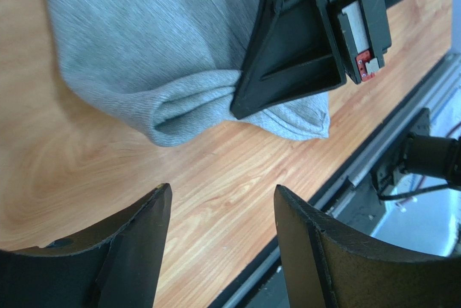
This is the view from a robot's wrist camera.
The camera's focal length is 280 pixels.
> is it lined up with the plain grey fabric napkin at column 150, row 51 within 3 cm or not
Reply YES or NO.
NO
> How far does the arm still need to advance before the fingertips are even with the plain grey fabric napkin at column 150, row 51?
Roughly 8.3 cm
